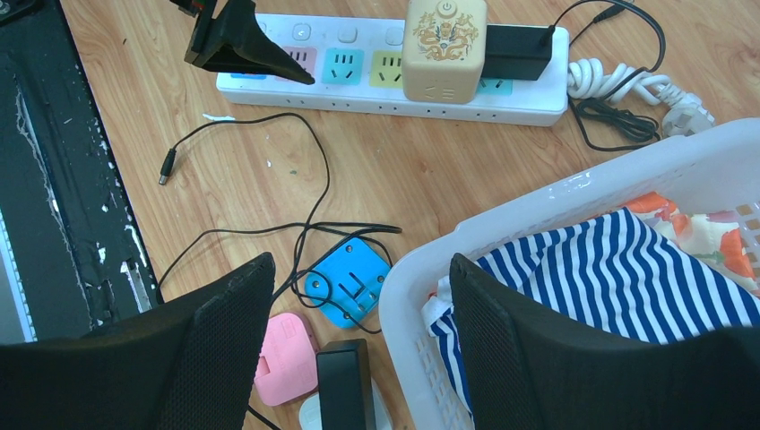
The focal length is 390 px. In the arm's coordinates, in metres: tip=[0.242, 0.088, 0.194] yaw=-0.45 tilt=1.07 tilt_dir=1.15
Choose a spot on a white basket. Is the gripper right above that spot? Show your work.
White basket: at (556, 193)
Spot straight below the gripper: (382, 277)
Gap right in the picture: about 0.106 m
Gap up in the picture: about 0.045 m
Picture right, in the arm's axes = (cos(yaw), sin(yaw)) = (cos(-0.45), sin(-0.45)) = (0.900, -0.435)
Picture up, in the arm's axes = (-sin(yaw), cos(yaw)) = (0.435, 0.900)
Move = gap right * picture right + gap up * picture up = 0.106 * (0.900, -0.435) + 0.045 * (0.435, 0.900) = (0.115, -0.006) m
Target = tip + move = (0.242, 0.088) + (0.115, -0.006) = (0.357, 0.082) m
Length of the move = sqrt(0.115^2 + (-0.006)^2) = 0.115 m
Lined up (within 0.02 m)? 0.115 >= 0.02, so no
